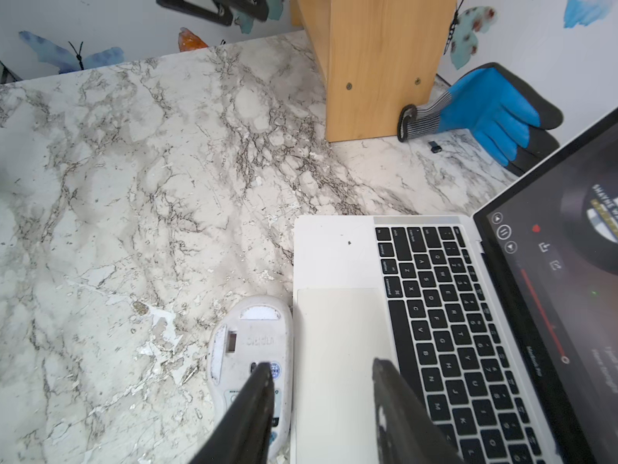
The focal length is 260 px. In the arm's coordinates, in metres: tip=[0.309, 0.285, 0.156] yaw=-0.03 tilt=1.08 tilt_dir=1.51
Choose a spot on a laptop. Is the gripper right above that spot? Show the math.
Laptop: pixel (520, 306)
Where the gripper would land: (306, 404)
Offset right in the image ≈ 0.202 m
Offset up in the image ≈ 0.076 m
Image right, in the arm's axes = (cos(yaw), sin(yaw)) = (cos(-0.03), sin(-0.03)) = (1.000, -0.030)
Image up, in the arm's axes = (-sin(yaw), cos(yaw)) = (0.030, 1.000)
Move = offset right × image right + offset up × image up = 0.202 × (1.000, -0.030) + 0.076 × (0.030, 1.000) = (0.204, 0.070) m
New position = tip + move = (0.309, 0.285) + (0.204, 0.070) = (0.513, 0.355) m
Length of the move = √(0.204² + 0.070²) = 0.216 m
Lined up (within 0.02 m)? 0.216 ≥ 0.02, so no
